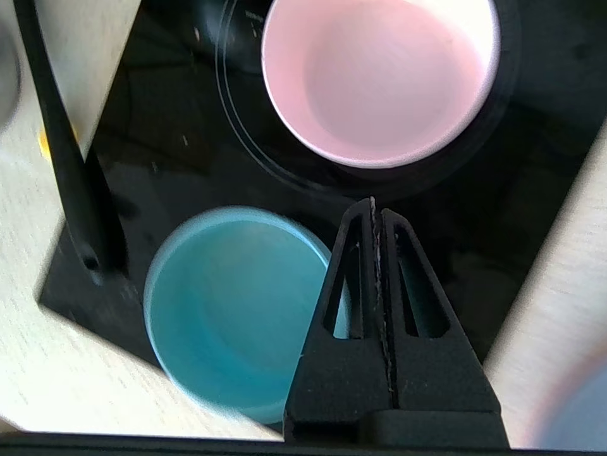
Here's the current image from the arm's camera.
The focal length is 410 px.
<question>Straight-line distance, the black utensil handle seen at <69, 171> to pixel <103, 263> in meters?</question>
<answer>roughly 0.068 m</answer>
<question>How much distance separates the camera from pixel <37, 167> in meters?</question>
<answer>roughly 0.322 m</answer>
<question>Depth reading at the pale pink bowl seen at <379, 76> in meters?</question>
<answer>roughly 0.246 m</answer>
<question>what's the real distance the teal bowl seen at <231, 310> to the black cooktop seen at <180, 159>
Use meters.</question>
<answer>roughly 0.111 m</answer>
<question>Estimate the true distance between pixel <37, 167> and the pale pink bowl seen at <379, 76>. Use meters.</question>
<answer>roughly 0.261 m</answer>
<question>How far apart are pixel <433, 184> and pixel <143, 57> in real space, point to point in meters?</question>
<answer>roughly 0.220 m</answer>
<question>quick check: pixel <577, 85> or the black utensil handle seen at <69, 171> closer to cam?</question>
<answer>pixel <577, 85></answer>
